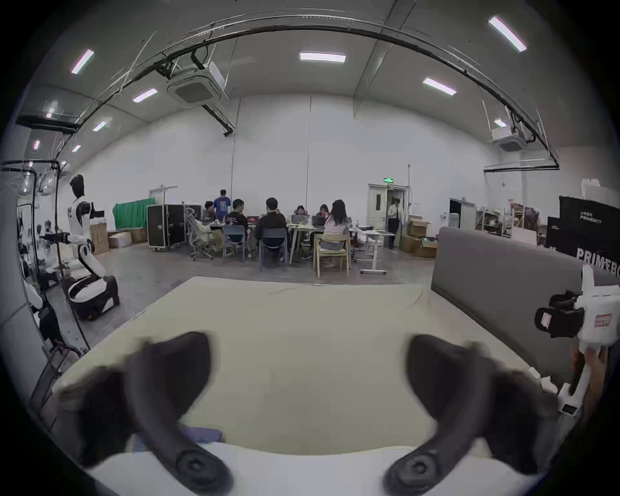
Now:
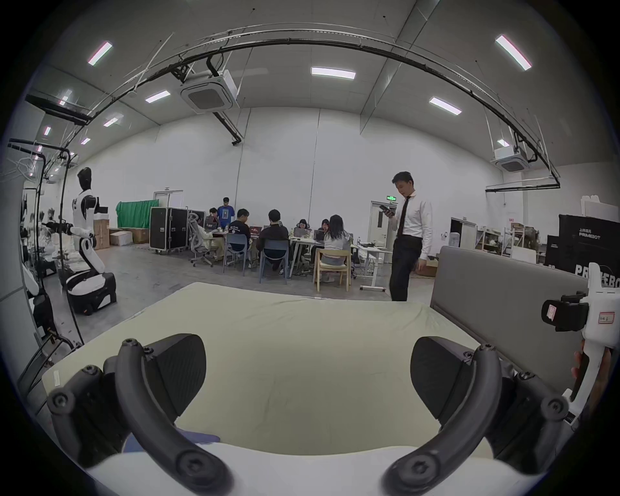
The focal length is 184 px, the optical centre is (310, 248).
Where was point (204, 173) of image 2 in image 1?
[198, 167]
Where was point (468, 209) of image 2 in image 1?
[467, 190]
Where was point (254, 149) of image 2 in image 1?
[247, 139]
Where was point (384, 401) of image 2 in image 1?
[385, 389]
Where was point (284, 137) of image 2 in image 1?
[277, 124]
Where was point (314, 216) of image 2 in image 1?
[312, 202]
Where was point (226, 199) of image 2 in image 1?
[223, 191]
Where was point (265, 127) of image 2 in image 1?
[256, 116]
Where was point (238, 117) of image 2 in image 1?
[228, 108]
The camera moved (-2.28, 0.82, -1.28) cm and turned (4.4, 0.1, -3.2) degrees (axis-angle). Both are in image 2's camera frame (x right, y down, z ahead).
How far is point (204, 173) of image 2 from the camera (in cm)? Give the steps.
Same point in image 1: (198, 167)
Lens distortion: too large to triangulate
Depth ≈ 570.3 cm
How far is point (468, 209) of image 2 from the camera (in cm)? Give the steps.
Same point in image 1: (467, 190)
Lens distortion: too large to triangulate
Depth ≈ 602.0 cm
